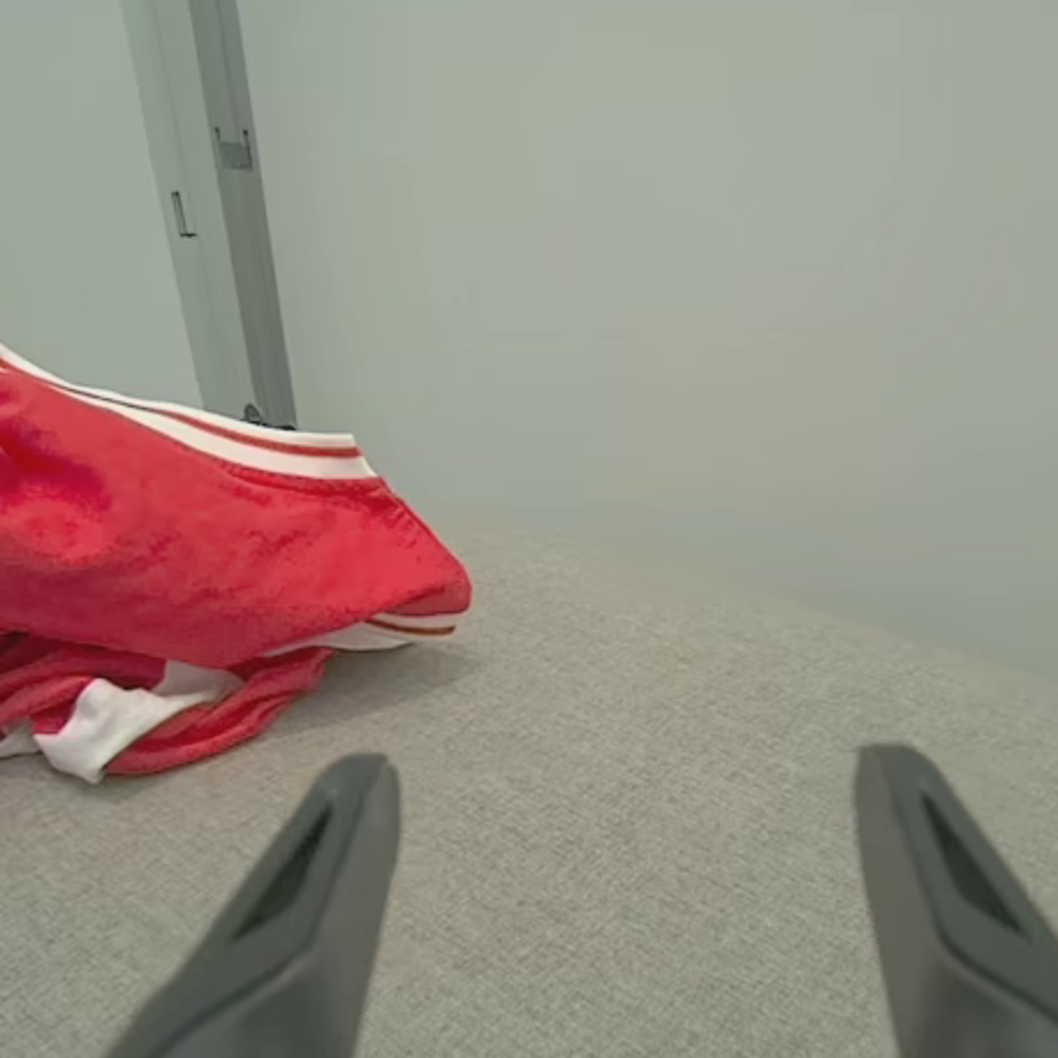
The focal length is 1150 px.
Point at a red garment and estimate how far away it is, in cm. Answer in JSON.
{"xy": [75, 572], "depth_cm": 33.3}
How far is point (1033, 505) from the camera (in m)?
0.682
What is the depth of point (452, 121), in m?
0.863
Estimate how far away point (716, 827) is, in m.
0.324
